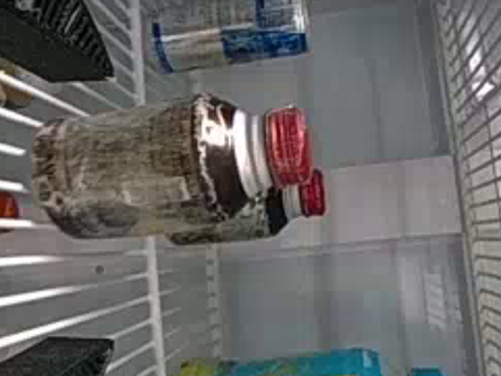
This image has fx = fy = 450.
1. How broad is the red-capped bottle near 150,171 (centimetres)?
Roughly 6.0 cm
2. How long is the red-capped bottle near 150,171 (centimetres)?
Roughly 12.8 cm
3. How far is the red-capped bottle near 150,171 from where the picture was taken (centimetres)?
Roughly 19.6 cm
